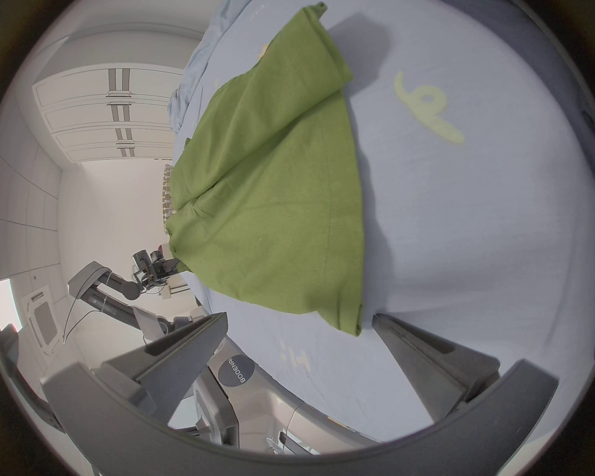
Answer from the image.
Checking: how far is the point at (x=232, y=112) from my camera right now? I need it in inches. It's 5.1 in away.
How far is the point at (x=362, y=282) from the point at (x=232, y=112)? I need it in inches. roughly 7.4 in
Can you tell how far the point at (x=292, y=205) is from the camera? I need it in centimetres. About 11.9 cm.
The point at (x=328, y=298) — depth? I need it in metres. Estimated at 0.103 m.
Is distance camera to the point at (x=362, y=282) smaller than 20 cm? yep
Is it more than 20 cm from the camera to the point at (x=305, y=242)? nope
